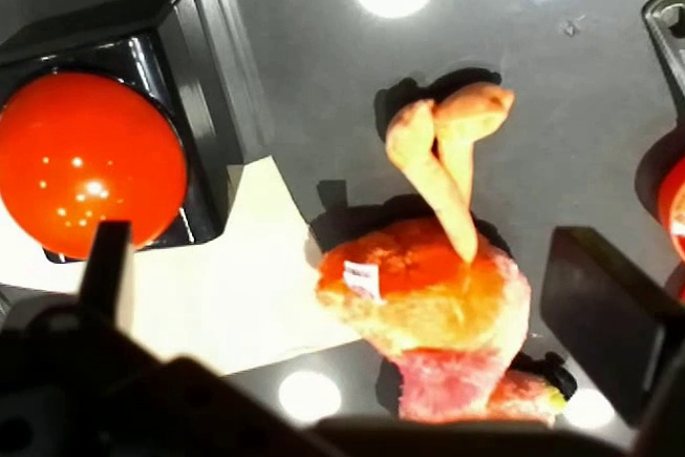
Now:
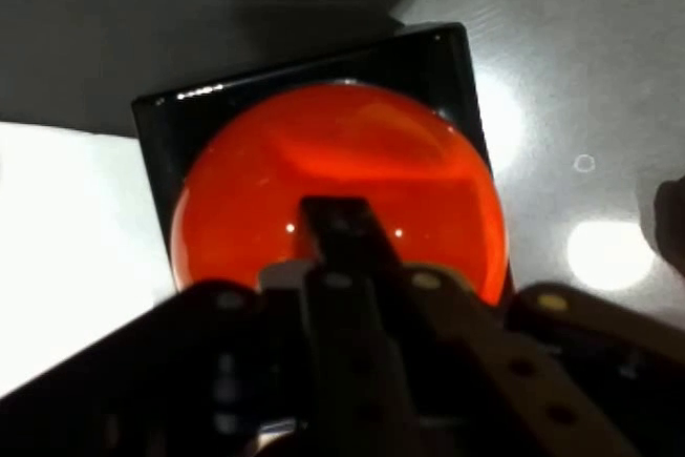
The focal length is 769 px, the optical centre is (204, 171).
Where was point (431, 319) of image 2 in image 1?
on the gripper
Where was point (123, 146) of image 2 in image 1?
hidden
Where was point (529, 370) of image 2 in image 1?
on the gripper
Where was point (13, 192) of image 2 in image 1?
out of view
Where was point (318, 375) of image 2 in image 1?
on the gripper
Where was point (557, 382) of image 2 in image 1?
on the gripper
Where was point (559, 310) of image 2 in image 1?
on the gripper
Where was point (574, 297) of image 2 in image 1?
on the gripper
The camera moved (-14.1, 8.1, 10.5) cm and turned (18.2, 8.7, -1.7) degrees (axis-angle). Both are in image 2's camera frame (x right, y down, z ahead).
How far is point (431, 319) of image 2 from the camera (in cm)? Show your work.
In image 1: it moves with the camera, so can't triangulate
Depth by eye: about 11.6 cm
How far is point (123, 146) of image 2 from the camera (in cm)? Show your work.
In image 1: hidden, so can't triangulate
Depth by eye: about 29.4 cm
